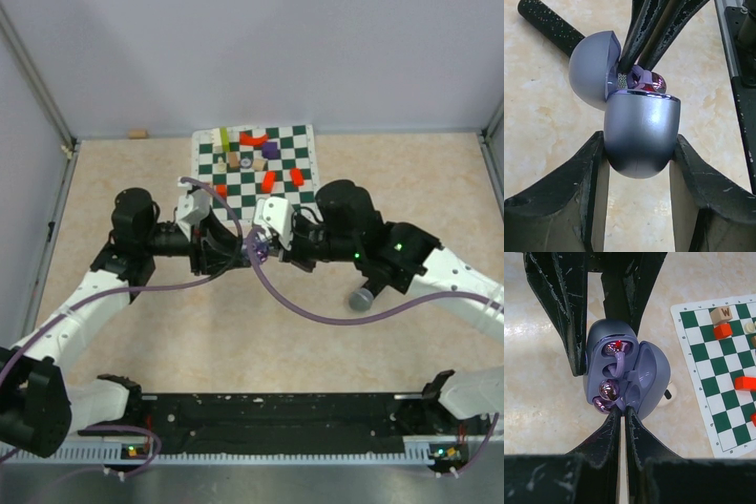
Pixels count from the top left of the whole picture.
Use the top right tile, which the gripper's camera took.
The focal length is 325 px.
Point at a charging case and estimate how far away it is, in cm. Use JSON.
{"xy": [641, 130], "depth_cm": 10.6}
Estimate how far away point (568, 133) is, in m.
0.42
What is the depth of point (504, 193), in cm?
36.5
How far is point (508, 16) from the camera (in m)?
0.54
